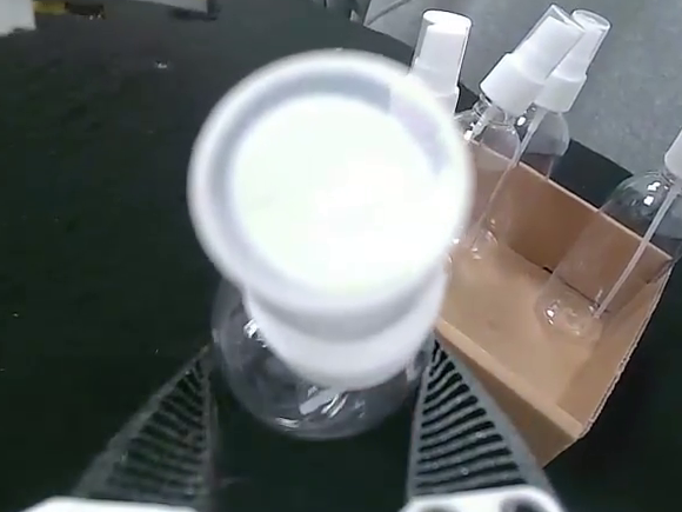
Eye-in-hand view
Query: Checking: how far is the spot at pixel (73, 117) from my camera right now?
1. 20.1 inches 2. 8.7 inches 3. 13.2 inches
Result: 3
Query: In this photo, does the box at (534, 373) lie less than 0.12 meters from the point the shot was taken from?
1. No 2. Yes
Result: 1
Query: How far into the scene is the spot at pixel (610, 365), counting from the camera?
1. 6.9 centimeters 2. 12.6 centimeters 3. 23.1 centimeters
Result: 3
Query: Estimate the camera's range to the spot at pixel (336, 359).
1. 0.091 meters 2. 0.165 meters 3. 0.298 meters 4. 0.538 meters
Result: 1
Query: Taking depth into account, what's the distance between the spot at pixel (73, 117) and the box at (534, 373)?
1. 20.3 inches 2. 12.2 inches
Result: 2
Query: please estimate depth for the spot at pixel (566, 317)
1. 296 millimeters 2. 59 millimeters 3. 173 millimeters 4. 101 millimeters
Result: 1
